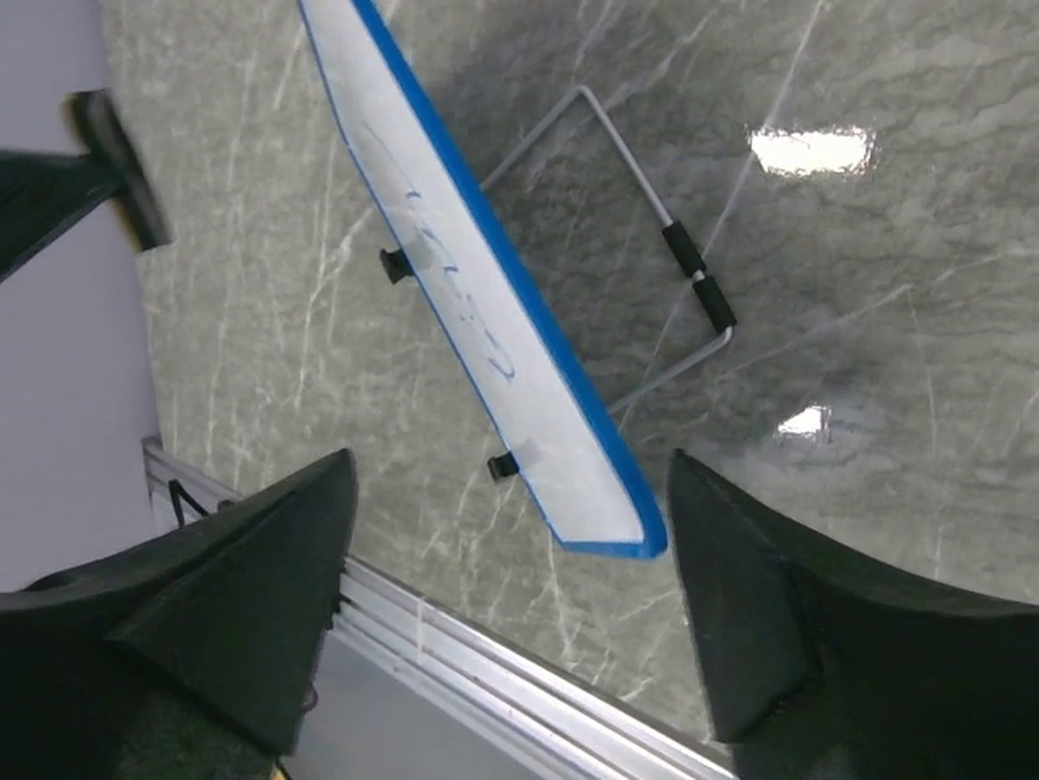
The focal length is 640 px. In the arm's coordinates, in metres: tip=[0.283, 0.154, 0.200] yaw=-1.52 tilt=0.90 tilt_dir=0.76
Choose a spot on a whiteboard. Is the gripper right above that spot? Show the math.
Whiteboard: at (604, 483)
Where the gripper would land: (592, 432)
Offset right in the image: about -0.003 m
Offset up in the image: about -0.019 m
Image right, in the arm's axes = (cos(yaw), sin(yaw)) = (cos(-1.52), sin(-1.52)) = (0.051, -0.999)
Image up, in the arm's axes = (-sin(yaw), cos(yaw)) = (0.999, 0.051)
Move = offset right * image right + offset up * image up = -0.003 * (0.051, -0.999) + (-0.019) * (0.999, 0.051) = (-0.019, 0.002) m
Target = tip + move = (0.283, 0.154) + (-0.019, 0.002) = (0.264, 0.156) m
Distance to move = sqrt((-0.019)^2 + 0.002^2) = 0.019 m
Lined up (within 0.02 m)? 0.019 < 0.02, so yes
